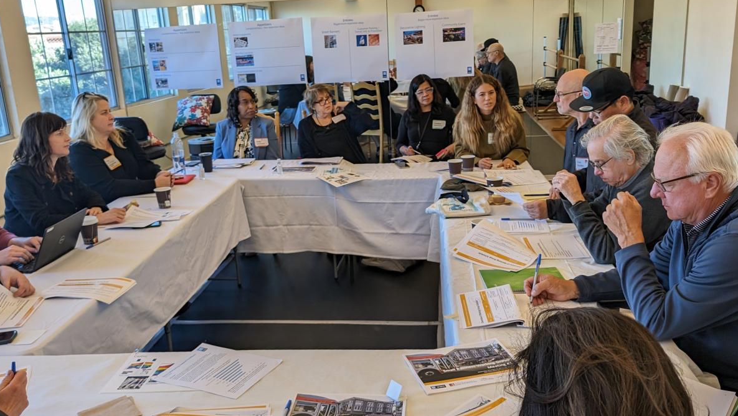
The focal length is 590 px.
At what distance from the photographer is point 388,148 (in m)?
5.78

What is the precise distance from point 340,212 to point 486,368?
8.36 feet

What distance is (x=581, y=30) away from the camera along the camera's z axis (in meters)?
5.54

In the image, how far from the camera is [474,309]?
1.77 m

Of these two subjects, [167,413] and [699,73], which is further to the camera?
[699,73]

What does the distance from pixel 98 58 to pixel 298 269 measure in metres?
3.60

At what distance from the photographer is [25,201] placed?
269cm

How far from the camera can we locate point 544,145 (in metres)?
6.65

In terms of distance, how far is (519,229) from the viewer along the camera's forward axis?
2490 mm

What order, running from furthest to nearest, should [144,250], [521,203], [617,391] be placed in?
[521,203] → [144,250] → [617,391]

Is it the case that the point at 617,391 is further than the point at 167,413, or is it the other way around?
the point at 167,413

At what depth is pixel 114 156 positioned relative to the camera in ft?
11.4

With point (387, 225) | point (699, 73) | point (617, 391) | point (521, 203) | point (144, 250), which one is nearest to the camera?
point (617, 391)

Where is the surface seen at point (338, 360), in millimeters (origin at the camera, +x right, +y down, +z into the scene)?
(-79, 392, 1527)

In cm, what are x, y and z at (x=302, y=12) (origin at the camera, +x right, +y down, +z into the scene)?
(-59, -174, 528)

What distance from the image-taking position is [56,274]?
84.8 inches

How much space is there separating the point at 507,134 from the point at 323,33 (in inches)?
78.6

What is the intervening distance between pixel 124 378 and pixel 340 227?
8.37 feet

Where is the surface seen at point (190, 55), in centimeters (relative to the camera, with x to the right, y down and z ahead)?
(-160, -137, 531)

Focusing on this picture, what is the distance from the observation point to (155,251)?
246 centimetres

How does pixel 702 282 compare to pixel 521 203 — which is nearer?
pixel 702 282

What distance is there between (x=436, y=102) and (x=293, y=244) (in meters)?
1.55

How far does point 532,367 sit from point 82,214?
81.2 inches
